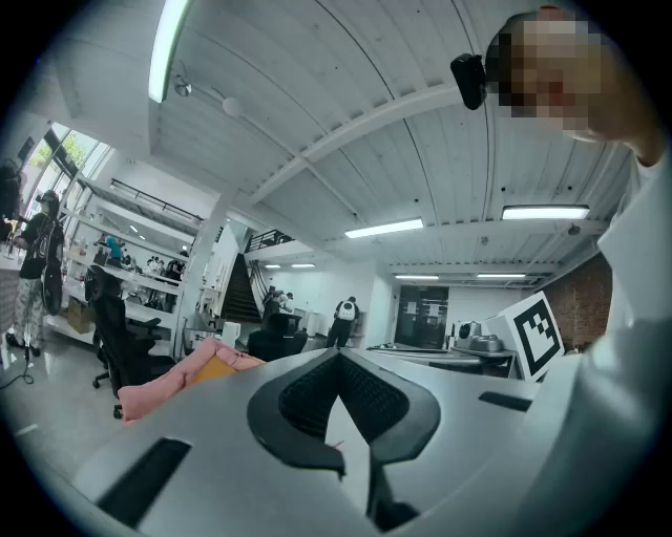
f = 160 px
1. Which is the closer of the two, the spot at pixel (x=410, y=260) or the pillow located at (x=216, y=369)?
The pillow located at (x=216, y=369)
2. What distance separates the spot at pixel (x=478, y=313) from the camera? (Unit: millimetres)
4118 mm
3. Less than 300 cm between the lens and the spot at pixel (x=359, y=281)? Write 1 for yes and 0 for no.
0
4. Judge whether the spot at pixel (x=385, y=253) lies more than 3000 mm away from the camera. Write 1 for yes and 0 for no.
1
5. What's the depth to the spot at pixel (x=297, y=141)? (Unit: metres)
1.454 m
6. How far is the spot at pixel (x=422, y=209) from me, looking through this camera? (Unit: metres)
2.165 m
